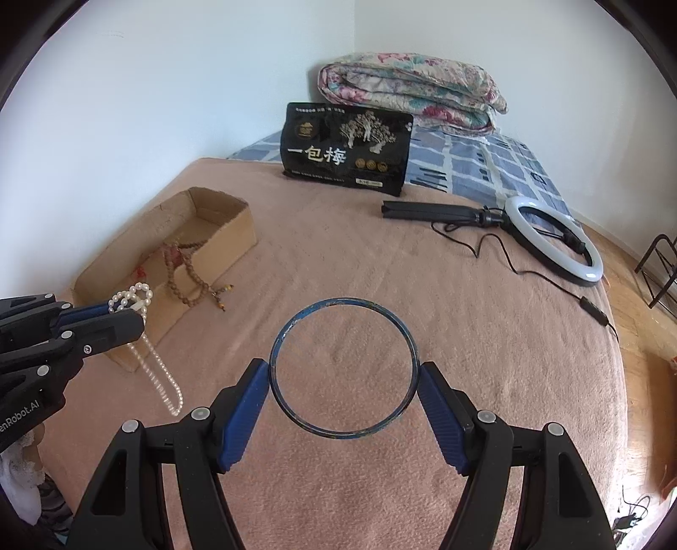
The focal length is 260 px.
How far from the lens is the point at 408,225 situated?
0.378 m

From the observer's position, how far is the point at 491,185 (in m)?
0.537

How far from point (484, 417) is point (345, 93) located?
1.121 metres

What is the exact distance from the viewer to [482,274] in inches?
12.43

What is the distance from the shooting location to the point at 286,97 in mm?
749

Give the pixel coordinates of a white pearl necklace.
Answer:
(144, 294)

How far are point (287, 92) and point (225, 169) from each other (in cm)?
52.4

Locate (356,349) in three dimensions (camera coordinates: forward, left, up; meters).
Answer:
(0.249, -0.015, -0.054)

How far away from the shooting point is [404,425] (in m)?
0.200

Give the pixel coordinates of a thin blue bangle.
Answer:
(344, 367)

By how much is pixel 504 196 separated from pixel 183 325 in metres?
0.663

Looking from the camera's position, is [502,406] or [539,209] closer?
[502,406]

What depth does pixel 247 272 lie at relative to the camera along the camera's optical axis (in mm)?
315

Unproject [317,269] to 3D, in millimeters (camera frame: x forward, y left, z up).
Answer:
(318, 29, 30)

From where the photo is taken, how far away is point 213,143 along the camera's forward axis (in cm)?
57.8

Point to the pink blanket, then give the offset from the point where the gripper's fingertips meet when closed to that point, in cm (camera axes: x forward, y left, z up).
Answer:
(423, 262), offset (19.8, -10.7, 7.7)

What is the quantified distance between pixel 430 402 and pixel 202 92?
0.781 metres

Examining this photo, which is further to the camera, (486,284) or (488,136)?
(488,136)

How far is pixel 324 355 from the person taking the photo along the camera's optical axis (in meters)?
0.246

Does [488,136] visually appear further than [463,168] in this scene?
Yes
